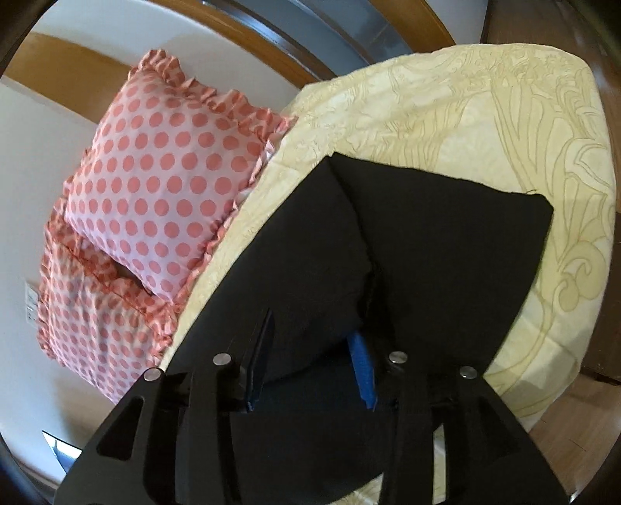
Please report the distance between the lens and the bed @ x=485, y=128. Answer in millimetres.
104

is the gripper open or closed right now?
The gripper is open.

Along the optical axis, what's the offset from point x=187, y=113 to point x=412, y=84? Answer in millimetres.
-150

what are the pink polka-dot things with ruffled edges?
Pillows

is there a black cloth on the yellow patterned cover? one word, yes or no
Yes

